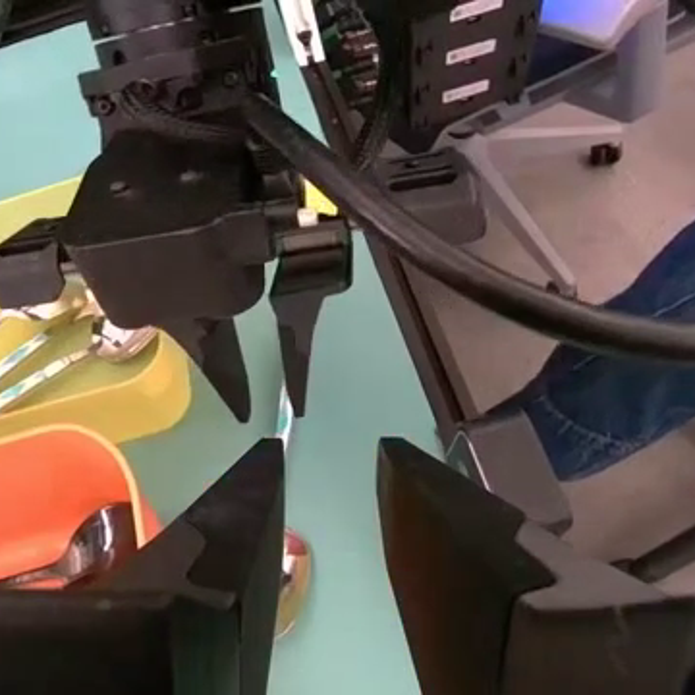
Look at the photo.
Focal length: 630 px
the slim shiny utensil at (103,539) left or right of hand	Left
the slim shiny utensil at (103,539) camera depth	265 millimeters
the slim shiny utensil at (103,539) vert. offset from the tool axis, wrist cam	Down 110 millimeters
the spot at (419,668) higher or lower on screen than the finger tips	Lower
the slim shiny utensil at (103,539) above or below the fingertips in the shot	Below
